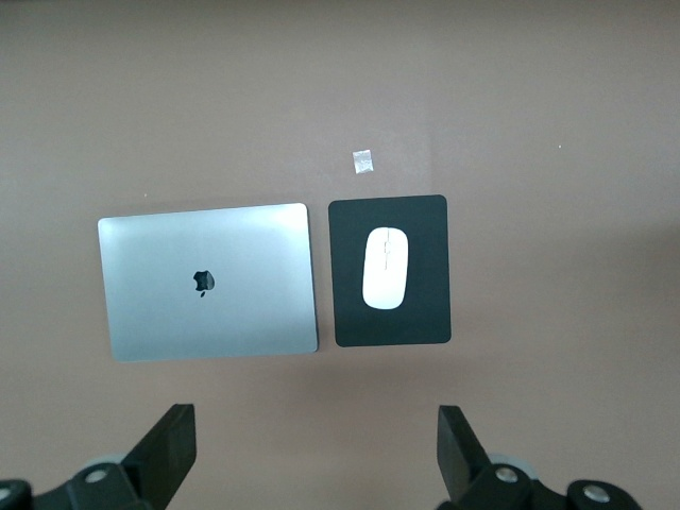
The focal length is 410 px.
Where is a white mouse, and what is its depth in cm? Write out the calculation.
Pixel: (386, 262)
Opposite edges: (382, 308), (388, 228)
Size in the image = sqrt((388 - 382)**2 + (308 - 228)**2) = 80 px
Physical size ~ 11.1 cm
Depth = focal length * physical size / size in the image = 410 * 11.1 / 80 = 56.9 cm
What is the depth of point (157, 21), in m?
0.562
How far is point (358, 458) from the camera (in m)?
0.599
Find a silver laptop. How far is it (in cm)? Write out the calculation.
Pixel: (204, 284)
Opposite edges: (105, 293), (312, 277)
Size in the image = sqrt((312 - 105)**2 + (293 - 277)**2) = 208 px
Physical size ~ 30.1 cm
Depth = focal length * physical size / size in the image = 410 * 30.1 / 208 = 59.3 cm
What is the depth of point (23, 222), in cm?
59.8
